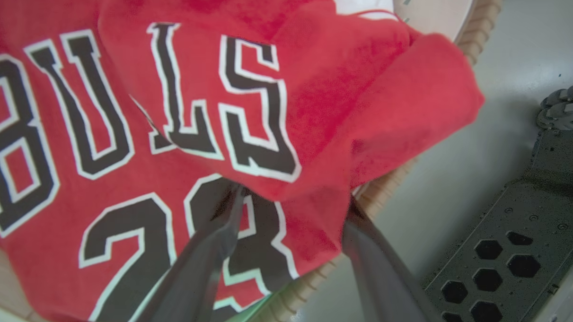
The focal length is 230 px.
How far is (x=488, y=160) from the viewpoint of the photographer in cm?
33.0

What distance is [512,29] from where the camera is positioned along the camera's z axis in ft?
1.009

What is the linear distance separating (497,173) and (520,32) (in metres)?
0.199

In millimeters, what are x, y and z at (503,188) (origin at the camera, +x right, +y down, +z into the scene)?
(324, 42, 337)

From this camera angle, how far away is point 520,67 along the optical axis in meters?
0.321

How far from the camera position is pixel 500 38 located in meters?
0.304

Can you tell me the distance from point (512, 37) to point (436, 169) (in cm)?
21.2

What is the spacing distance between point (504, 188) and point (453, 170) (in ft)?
0.318

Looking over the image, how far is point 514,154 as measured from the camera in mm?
340

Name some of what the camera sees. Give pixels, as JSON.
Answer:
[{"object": "jersey", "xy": [120, 130]}]

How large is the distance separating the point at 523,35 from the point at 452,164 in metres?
0.210

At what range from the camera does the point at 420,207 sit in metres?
0.309

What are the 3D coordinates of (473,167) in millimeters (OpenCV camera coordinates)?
(265, 9, 325)

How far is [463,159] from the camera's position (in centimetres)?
31.9

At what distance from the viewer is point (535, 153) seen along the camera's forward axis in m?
0.301
